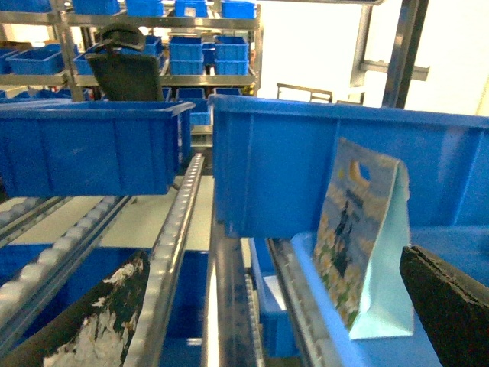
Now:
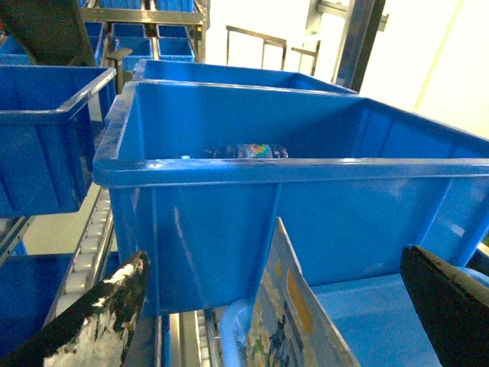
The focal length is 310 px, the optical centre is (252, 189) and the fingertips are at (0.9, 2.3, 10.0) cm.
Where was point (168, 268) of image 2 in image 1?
[255, 188]
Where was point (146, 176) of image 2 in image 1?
[248, 102]
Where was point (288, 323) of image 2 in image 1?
[350, 202]
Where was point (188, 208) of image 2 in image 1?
[273, 136]
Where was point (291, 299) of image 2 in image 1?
[352, 181]
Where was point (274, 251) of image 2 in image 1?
[336, 162]
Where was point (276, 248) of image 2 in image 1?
[337, 158]
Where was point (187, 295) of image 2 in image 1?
[266, 221]
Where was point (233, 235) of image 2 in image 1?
[303, 167]
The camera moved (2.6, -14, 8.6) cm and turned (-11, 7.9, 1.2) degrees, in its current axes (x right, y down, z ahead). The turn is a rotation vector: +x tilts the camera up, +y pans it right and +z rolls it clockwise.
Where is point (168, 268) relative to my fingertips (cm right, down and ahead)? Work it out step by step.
In image 1: (255, 188)
Lens distortion: small
With the camera's turn undone = (255, 188) rotated by (11, -7.9, -1.2) degrees = (211, 128)
Disparity in y = 128 - 268 = -140 px
Pixels from centre = 128 - 189 = -61 px
Depth = (focal length · move down - pixels from centre · move ahead) / disparity = (310 · (-14) - (-61) · 8.6) / (-140) = (-4340 - (-524.6)) / (-140) = -3815.4 / (-140) = 27.3 cm
Right of the camera ≈ -7.5 cm
Down from the camera ≈ 7.1 cm
From the fingertips = (right, down, depth) - fingertips = (-7.5, 7.1, 27.3) - (0.9, 2.3, 10.0) = (-8.4, 4.8, 17.3) cm
If I closed now, would that point be between the fingertips? no
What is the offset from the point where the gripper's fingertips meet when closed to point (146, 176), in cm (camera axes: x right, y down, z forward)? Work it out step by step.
In image 1: (248, 102)
Lens distortion: small
With the camera's turn undone = (248, 102) rotated by (11, -7.9, -1.2) degrees = (200, 32)
Disparity in y = 32 - 176 = -144 px
Pixels from centre = 32 - 189 = -157 px
Depth = (focal length · move down - pixels from centre · move ahead) / disparity = (310 · (-14) - (-157) · 8.6) / (-144) = (-4340 - (-1350.2)) / (-144) = -2989.8 / (-144) = 20.8 cm
Right of the camera = (x - centre x) · depth / focal length = (146 - 252) · 20.8 / 310 = -7.1 cm
Down from the camera = (y - centre y) · depth / focal length = (176 - 189) · 20.8 / 310 = -0.9 cm
From the fingertips = (right, down, depth) - fingertips = (-7.1, -0.9, 20.8) - (0.9, 2.3, 10.0) = (-8.0, -3.2, 10.8) cm
If I closed now, would that point be between the fingertips? no
